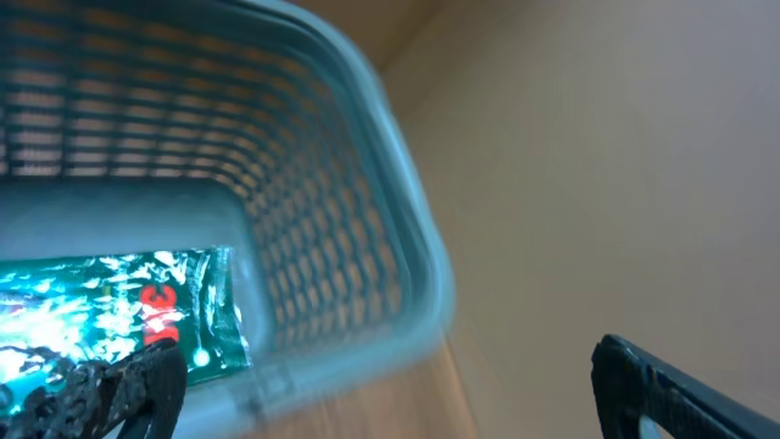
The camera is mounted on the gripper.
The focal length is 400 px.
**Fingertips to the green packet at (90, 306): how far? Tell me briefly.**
That's about 37.8 centimeters.

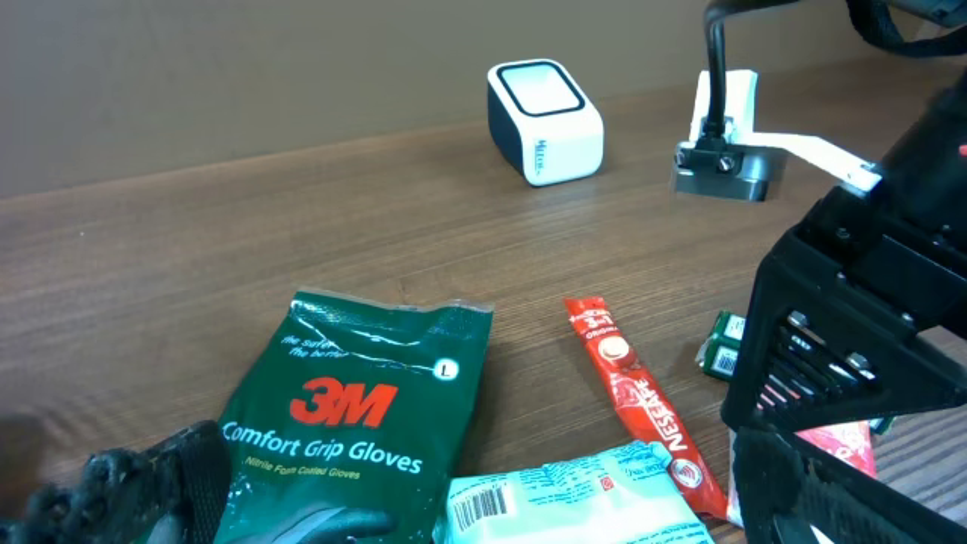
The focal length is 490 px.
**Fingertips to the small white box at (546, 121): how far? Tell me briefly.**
That's about 41.1 centimeters.

